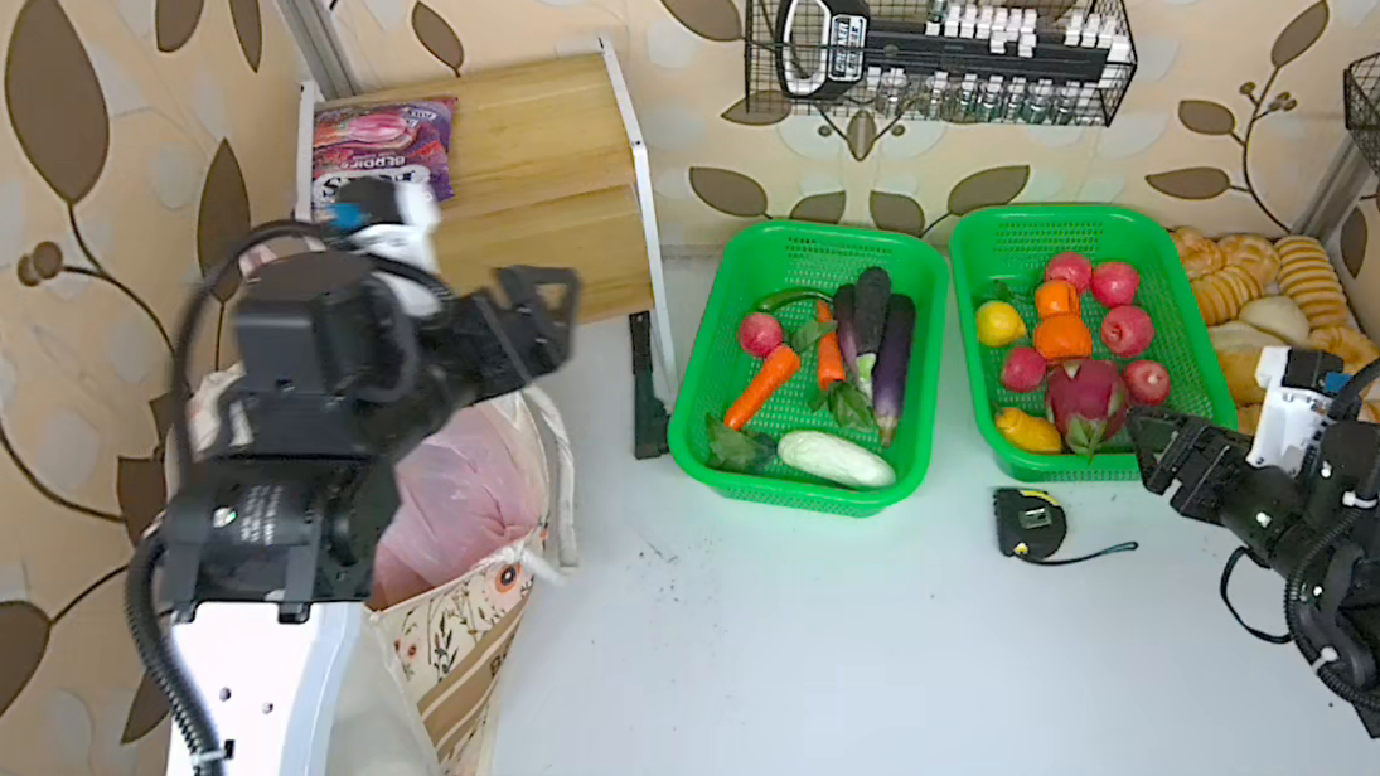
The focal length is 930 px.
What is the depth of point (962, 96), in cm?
88.6
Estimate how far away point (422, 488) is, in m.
0.757
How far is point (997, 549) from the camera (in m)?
0.951
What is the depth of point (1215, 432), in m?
0.655
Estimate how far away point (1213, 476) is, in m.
0.658
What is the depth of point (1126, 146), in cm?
113.3
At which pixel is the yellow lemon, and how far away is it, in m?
(998, 325), 1.090 m
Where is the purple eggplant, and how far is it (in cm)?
(874, 323), 107.0 cm
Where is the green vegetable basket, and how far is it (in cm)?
(740, 266), 112.9 cm
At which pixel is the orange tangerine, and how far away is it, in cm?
(1060, 336), 105.7 cm
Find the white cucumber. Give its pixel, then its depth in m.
(818, 451), 0.979 m
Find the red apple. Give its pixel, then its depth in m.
(1128, 331), 1.071 m
